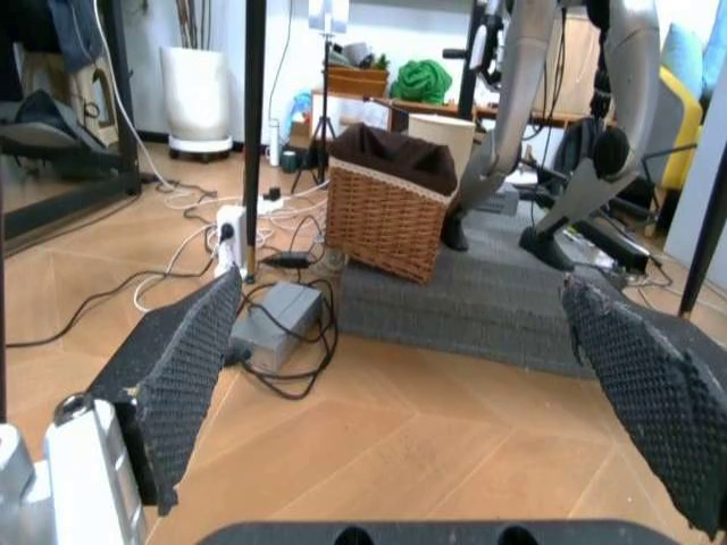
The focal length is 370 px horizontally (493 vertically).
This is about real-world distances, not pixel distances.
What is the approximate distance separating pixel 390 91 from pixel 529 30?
148.2cm

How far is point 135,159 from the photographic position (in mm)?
1660

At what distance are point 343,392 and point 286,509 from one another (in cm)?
24.6

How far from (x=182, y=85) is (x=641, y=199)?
2.592 meters

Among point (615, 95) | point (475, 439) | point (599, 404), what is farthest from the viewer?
point (615, 95)

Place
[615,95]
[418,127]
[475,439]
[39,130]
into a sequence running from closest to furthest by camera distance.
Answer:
[475,439] → [615,95] → [418,127] → [39,130]

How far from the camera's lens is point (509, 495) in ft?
2.026

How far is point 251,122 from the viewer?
94.5 centimetres

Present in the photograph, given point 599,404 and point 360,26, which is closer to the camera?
point 599,404

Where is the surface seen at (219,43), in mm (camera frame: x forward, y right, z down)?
(2472, -972, -1164)

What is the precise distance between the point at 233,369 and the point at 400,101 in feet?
5.735

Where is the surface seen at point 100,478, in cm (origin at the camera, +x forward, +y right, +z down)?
(5.8, -4.2, 2.5)

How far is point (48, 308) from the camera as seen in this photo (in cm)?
92.0

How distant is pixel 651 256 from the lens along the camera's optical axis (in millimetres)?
1608

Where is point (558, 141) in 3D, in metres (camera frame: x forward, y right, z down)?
(2.210, 1.188, -0.593)

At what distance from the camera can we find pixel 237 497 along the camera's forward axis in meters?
0.573

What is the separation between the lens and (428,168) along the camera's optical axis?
4.056ft

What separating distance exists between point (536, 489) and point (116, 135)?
7.942ft

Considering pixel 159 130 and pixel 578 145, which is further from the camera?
pixel 159 130

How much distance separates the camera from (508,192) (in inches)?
59.61

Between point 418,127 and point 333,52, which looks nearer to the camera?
point 418,127

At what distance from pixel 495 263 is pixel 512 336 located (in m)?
0.247

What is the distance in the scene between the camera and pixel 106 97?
78.83 inches
